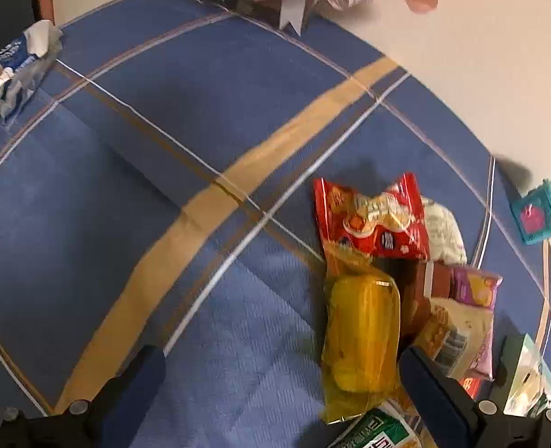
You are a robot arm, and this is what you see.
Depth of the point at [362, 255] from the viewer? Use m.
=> 0.174 m
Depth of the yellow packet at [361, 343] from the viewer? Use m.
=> 0.136 m
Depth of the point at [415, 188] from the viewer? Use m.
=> 0.195 m
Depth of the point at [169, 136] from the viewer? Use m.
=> 0.198 m
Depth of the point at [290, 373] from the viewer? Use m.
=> 0.154 m
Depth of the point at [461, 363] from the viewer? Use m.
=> 0.131 m
